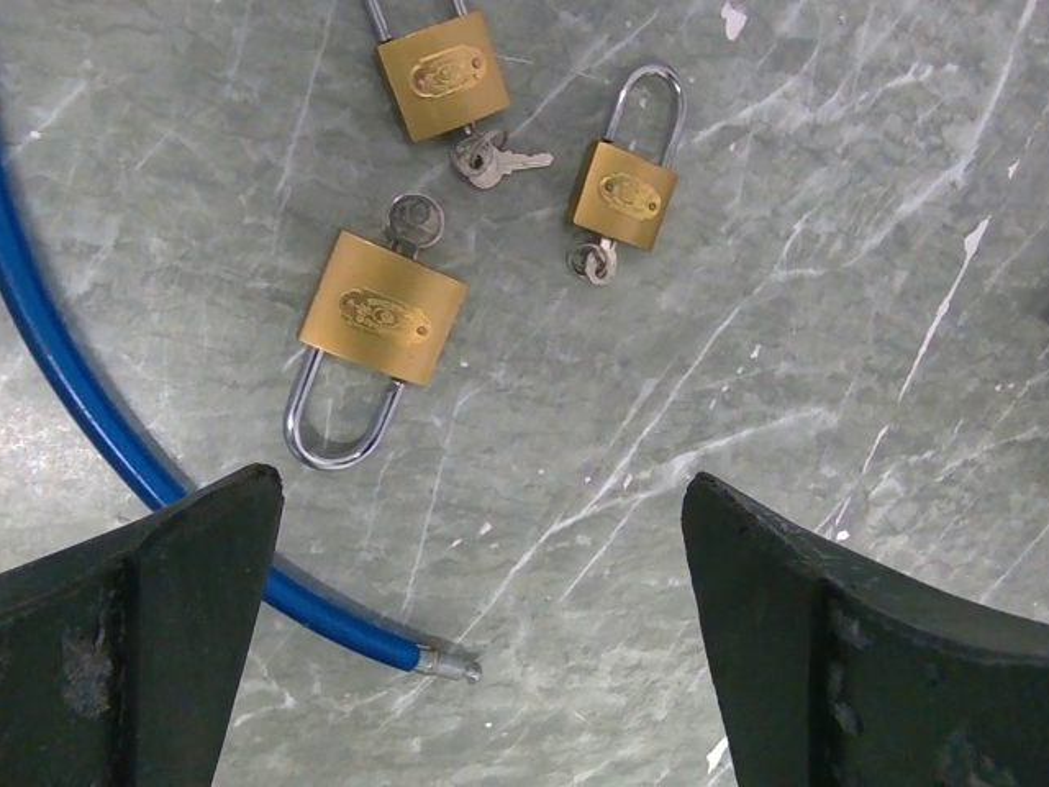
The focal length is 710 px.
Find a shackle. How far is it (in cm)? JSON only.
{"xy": [656, 69], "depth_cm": 26.1}
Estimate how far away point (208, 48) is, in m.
0.212
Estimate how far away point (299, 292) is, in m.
0.242
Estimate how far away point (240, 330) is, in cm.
23.9
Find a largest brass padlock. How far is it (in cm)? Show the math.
Pixel: (385, 304)
Endpoints: (319, 285), (447, 338)
Size in the image = sqrt((447 - 319)^2 + (338 - 285)^2) = 139 px
Physical size ≈ 4.7 cm
Distance from the camera = focal length * physical size / size in the image = 710 * 4.7 / 139 = 24.0 cm
